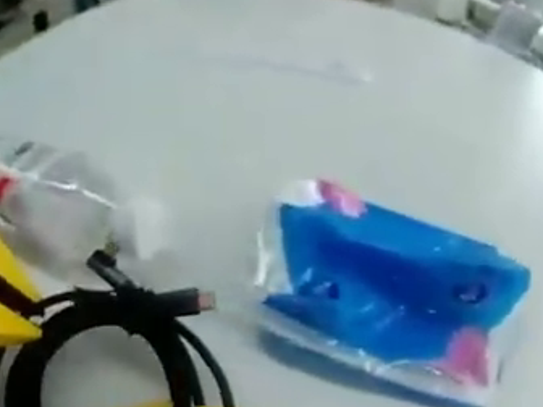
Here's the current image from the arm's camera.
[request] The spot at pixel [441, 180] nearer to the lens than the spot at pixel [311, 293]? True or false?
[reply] False
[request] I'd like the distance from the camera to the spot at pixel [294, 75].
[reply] Somewhere near 36.6 cm.
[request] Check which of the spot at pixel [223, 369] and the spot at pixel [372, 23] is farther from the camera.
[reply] The spot at pixel [372, 23] is farther.
